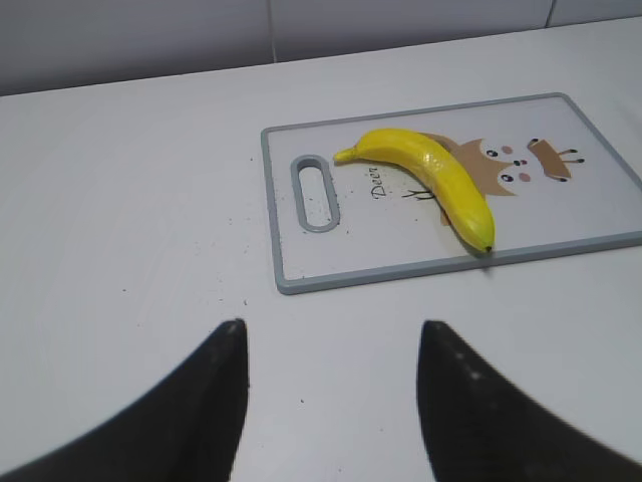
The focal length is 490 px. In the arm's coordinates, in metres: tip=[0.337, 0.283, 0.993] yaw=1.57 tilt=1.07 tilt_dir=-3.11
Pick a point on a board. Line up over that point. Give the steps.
Board: pixel (562, 226)
Going straight down, the gripper lands: below the picture
Error right in the picture ≈ 0.207 m
Error up in the picture ≈ 0.244 m
Picture right, in the arm's axes = (cos(yaw), sin(yaw)) = (cos(1.57), sin(1.57)) = (0.001, 1.000)
Picture up, in the arm's axes = (-sin(yaw), cos(yaw)) = (-1.000, 0.001)
Move = error right * picture right + error up * picture up = 0.207 * (0.001, 1.000) + 0.244 * (-1.000, 0.001) = (-0.244, 0.207) m
Target = tip + move = (0.337, 0.283) + (-0.244, 0.207) = (0.093, 0.490) m
Length of the move = sqrt((-0.244)^2 + 0.207^2) = 0.320 m
Already lined up (within 0.02 m)? 0.320 >= 0.02, so no
